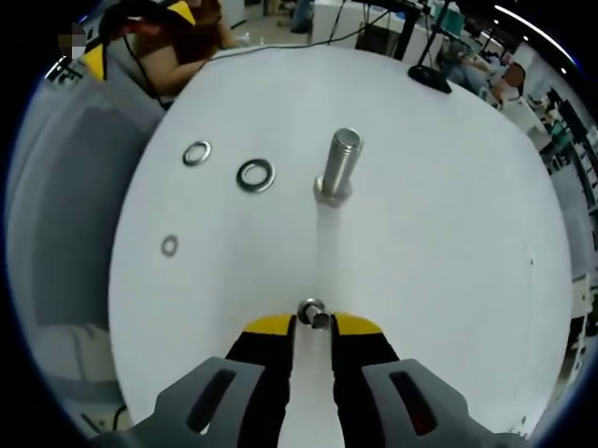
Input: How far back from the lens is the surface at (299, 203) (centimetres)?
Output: 16.6
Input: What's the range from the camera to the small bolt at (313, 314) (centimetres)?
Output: 12.9
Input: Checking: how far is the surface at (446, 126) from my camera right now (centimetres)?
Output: 22.4
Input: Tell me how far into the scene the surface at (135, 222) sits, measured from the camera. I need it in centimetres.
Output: 15.3
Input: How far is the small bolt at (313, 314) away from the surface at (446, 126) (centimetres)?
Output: 32.3
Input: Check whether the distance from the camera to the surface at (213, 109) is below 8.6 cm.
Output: No
